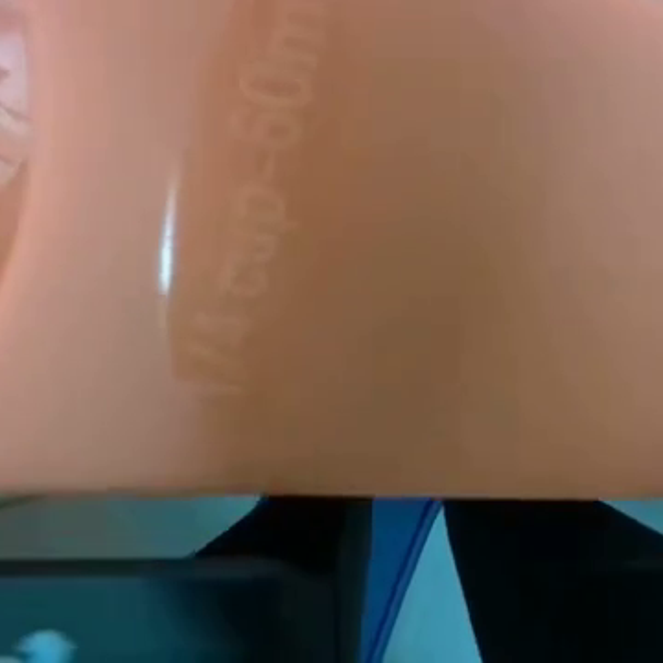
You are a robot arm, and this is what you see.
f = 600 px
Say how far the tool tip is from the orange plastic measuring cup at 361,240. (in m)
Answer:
0.056
